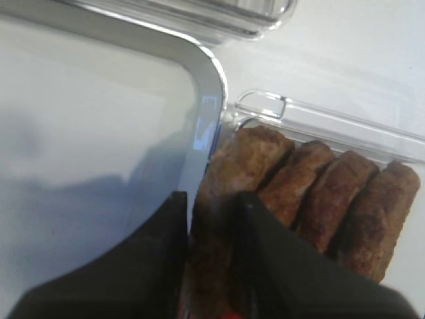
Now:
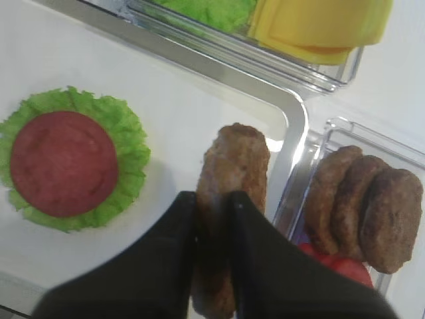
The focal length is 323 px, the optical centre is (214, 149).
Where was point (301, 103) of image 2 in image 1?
[211, 59]
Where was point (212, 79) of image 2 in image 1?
[39, 26]
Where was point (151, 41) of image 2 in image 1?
out of view
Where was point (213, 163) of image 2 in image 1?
moved
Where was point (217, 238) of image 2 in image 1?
moved
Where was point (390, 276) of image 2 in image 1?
hidden
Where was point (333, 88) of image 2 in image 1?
[256, 27]
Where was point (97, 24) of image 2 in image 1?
out of view
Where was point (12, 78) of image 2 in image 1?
out of view
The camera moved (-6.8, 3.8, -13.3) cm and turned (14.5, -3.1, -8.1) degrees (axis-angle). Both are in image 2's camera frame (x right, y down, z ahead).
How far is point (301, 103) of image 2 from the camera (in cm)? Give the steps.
Same point in image 1: (211, 59)
Lens distortion: small
Corrected for the turn = (211, 59) rotated by (-14.5, 3.1, 8.1) degrees = (235, 144)
Parallax in x = 235 − 301 = -66 px
Pixels from centre = 235 − 214 = 21 px
Depth = (focal length × move right − pixels from centre × move ahead) / parallax = (323 × (-6.8) − 21 × (-13.3)) / (-66) = (-2196.4 − (-279.3)) / (-66) = -1917.1 / (-66) = 29.0 cm
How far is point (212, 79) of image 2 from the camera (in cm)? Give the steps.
Same point in image 1: (39, 26)
Lens distortion: small
Corrected for the turn = (39, 26) rotated by (-14.5, 3.1, 8.1) degrees = (83, 95)
Parallax in x = 83 − 212 = -129 px
Pixels from centre = 83 − 214 = -131 px
Depth = (focal length × move right − pixels from centre × move ahead) / parallax = (323 × (-6.8) − (-131) × (-13.3)) / (-129) = (-2196.4 − 1742.3) / (-129) = -3938.7 / (-129) = 30.5 cm
